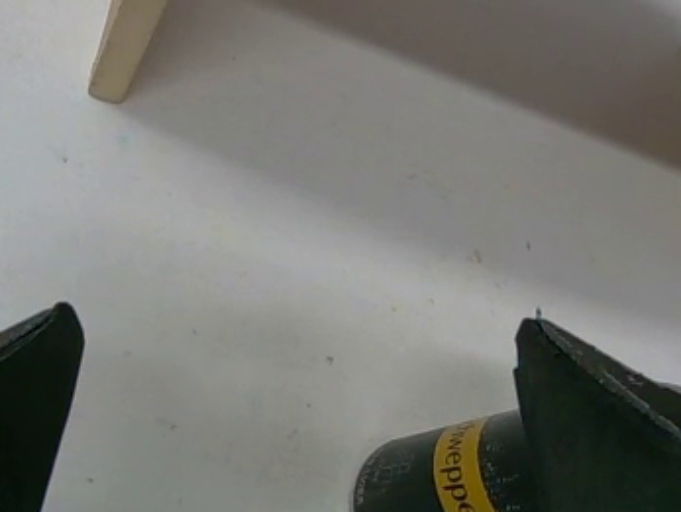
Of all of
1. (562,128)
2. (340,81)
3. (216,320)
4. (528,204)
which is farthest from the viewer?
(562,128)

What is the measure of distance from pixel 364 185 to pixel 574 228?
0.442 feet

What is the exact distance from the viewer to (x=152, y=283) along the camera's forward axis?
31.0cm

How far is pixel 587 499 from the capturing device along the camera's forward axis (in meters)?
0.111

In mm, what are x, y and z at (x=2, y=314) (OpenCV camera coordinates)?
(-124, 22, 280)

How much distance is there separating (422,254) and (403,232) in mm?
14

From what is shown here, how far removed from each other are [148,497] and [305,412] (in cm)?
7.3

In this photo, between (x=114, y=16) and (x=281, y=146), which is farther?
(x=281, y=146)

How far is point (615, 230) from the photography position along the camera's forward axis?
1.476ft

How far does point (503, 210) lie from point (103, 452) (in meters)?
0.240

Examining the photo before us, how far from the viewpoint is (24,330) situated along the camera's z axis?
0.129m

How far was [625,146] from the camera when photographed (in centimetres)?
48.0

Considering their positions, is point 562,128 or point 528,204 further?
point 562,128

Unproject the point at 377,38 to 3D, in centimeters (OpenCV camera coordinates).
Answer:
(2.0, -11.8, 41.3)

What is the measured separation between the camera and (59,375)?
0.459 feet

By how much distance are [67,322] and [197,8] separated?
0.842 feet

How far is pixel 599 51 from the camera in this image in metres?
0.500

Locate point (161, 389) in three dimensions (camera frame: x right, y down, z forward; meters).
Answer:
(-0.069, 0.052, 0.298)

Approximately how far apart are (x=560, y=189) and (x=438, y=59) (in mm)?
101

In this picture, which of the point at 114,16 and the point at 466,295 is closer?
the point at 114,16

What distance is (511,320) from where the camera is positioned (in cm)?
39.1

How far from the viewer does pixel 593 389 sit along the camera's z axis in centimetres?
10.8

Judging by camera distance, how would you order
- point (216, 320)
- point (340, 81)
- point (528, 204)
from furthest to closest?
point (528, 204)
point (340, 81)
point (216, 320)
